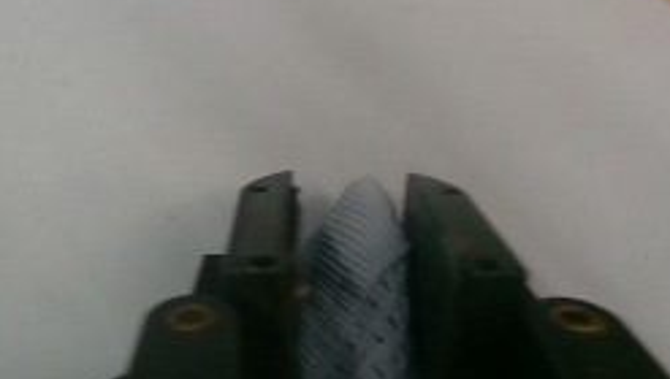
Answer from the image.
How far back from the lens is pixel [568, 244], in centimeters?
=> 11.9 cm
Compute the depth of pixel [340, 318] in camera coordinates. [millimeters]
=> 82 mm
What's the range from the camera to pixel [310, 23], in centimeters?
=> 13.2 cm
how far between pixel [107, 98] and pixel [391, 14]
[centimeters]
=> 6.6 cm
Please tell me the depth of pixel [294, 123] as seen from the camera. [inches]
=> 4.8 in
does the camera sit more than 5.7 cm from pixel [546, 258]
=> Yes
